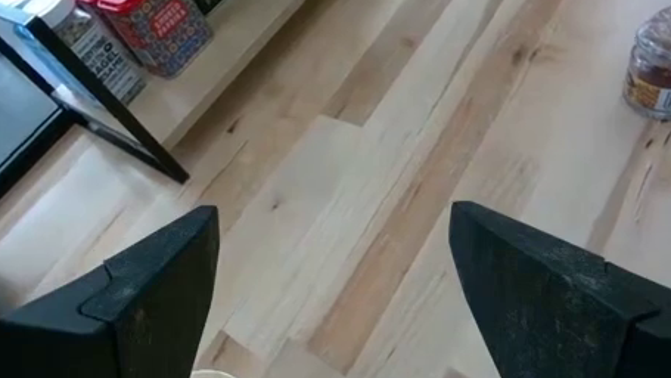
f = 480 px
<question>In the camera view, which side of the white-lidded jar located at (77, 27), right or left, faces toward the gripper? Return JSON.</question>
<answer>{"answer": "right"}</answer>
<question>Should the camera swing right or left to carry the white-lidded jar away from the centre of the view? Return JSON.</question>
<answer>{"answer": "right"}</answer>
